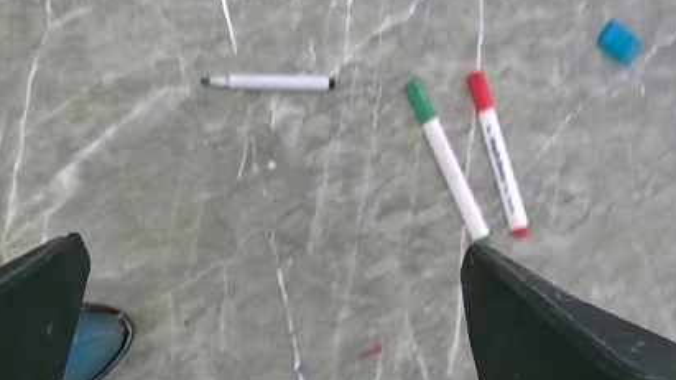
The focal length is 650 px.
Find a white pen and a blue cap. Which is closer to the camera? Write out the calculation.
White pen: pixel (314, 84), depth ≈ 42.2 cm
Blue cap: pixel (622, 45), depth ≈ 51.6 cm
Depths: 42.2 < 51.6
Answer: white pen
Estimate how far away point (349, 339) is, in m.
0.392
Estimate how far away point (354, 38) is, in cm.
44.9
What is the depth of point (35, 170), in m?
0.359
